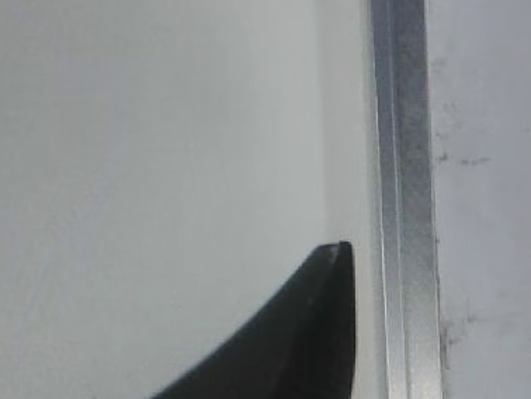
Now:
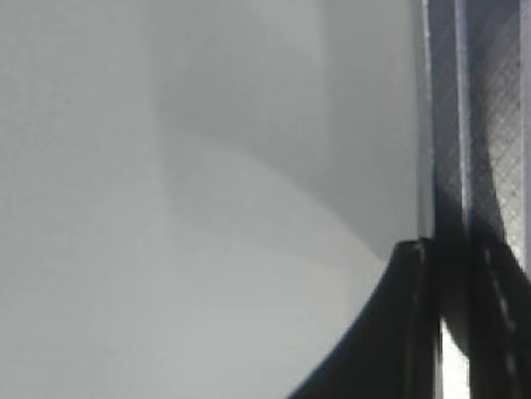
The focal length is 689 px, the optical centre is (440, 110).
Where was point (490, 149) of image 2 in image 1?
[404, 28]
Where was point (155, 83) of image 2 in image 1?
out of view
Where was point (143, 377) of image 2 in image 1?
[192, 163]
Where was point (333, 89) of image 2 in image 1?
out of view
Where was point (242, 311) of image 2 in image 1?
[256, 124]
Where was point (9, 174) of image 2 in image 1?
[138, 25]
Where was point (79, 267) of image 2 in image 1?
[166, 85]
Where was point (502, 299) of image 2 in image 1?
on the gripper
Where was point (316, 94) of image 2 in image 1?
out of view
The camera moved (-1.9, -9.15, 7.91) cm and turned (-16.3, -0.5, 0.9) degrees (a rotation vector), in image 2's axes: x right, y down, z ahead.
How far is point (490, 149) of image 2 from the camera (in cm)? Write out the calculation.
Match in image 1: (404, 28)
Lens distortion: small
Without the rotation = (404, 28) rotated by (16.3, 0.5, -0.9) degrees = (404, -183)
Disparity in y = -183 − 149 = -332 px
Pixels from centre = -183 − 110 = -293 px
Depth = (focal length × move down − pixels from centre × move ahead) / disparity = (689 × (-9.15) − (-293) × 7.91) / (-332) = (-6304.35 − (-2317.63)) / (-332) = -3986.72 / (-332) = 12.0 cm
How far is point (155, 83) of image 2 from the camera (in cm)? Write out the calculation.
Match in image 1: out of view, so can't triangulate
Depth ≈ 11.2 cm
